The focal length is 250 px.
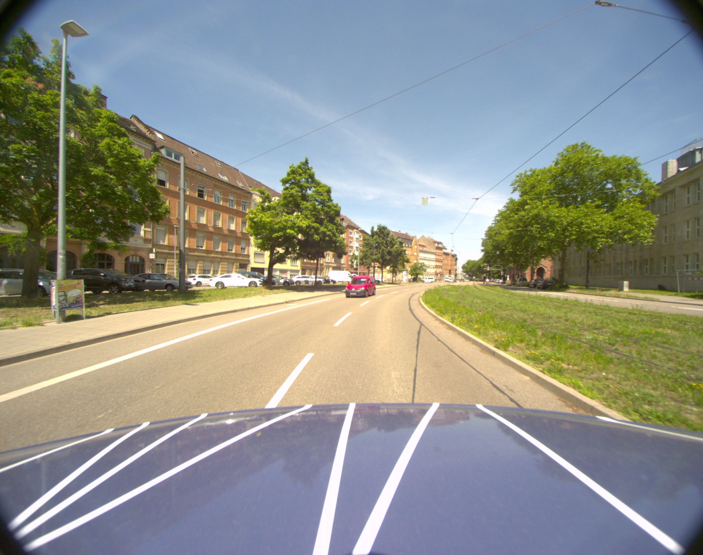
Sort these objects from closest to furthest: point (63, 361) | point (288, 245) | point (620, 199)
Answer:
1. point (63, 361)
2. point (288, 245)
3. point (620, 199)

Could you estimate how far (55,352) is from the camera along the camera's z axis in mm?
5296

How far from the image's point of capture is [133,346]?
6.17 meters

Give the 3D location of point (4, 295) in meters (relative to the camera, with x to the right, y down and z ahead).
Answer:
(-17.09, 0.75, 12.11)

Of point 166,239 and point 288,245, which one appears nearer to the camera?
point 288,245

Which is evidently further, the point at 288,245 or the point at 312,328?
the point at 288,245

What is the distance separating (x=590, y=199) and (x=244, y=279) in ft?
126

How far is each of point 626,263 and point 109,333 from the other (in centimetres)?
5367

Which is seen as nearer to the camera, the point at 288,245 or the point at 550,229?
the point at 288,245

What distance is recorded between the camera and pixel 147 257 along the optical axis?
27.2 meters

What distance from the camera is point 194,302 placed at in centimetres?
1356

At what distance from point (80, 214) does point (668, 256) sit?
50.5 metres

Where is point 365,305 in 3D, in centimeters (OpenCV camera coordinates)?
(73, 145, 1443)

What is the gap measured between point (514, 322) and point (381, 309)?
5.89 metres

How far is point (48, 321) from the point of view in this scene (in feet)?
25.3

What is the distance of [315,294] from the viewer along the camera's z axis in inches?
872

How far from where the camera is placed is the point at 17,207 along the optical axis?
39.7ft

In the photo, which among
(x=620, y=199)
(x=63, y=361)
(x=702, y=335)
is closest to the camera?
(x=63, y=361)

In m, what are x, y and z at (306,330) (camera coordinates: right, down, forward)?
(-1.49, 1.61, 7.95)

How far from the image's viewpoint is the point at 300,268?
52380mm

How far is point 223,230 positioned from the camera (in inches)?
1405

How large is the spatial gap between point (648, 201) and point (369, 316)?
37.7m

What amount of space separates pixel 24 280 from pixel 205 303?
27.2 ft
